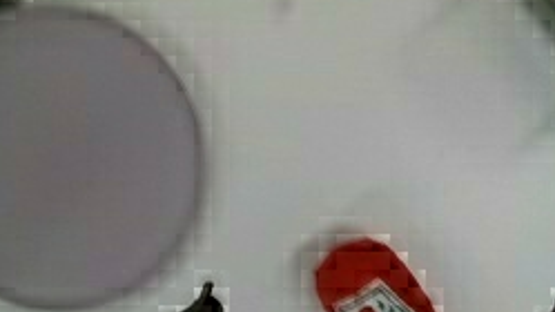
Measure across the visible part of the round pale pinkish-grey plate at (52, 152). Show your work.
Physical size ~ 23.9 cm
Edge pixels: (52, 7), (52, 306)
Size in the image = 306 - 7 = 299 px
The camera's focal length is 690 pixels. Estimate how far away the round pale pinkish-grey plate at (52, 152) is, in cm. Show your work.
Distance from the camera = focal length * physical size / size in the image = 690 * 23.9 / 299 = 55.2 cm
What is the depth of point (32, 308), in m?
0.560
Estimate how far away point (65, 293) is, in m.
0.555
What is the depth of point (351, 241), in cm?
55.8
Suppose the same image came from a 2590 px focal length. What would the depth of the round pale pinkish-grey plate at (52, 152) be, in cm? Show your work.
Distance from the camera = focal length * physical size / size in the image = 2590 * 23.9 / 299 = 207.0 cm
